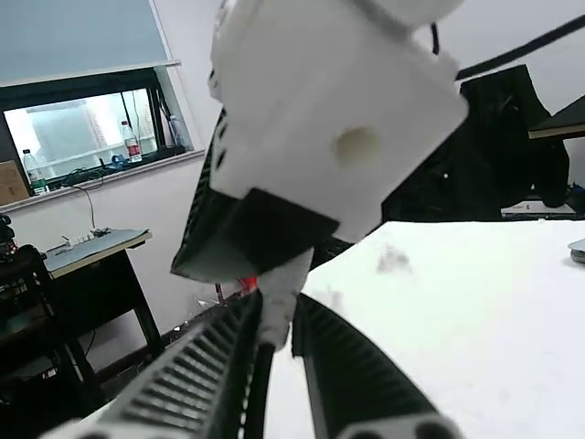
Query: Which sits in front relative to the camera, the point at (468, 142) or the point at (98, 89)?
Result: point at (468, 142)
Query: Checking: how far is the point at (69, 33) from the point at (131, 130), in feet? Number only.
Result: 1.8
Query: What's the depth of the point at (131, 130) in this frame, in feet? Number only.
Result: 7.6
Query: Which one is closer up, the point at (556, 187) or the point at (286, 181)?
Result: point at (286, 181)
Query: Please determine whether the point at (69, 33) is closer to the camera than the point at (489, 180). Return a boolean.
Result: false
